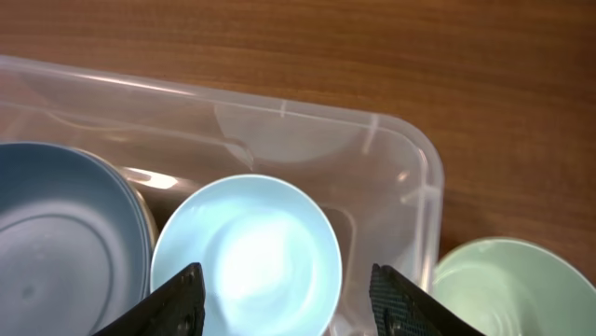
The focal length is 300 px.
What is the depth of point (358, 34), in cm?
32.2
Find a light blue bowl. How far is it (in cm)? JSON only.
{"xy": [249, 228], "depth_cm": 23.4}
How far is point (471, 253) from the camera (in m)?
0.218
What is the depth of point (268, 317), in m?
0.212
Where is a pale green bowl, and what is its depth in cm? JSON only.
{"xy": [506, 285], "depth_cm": 23.2}
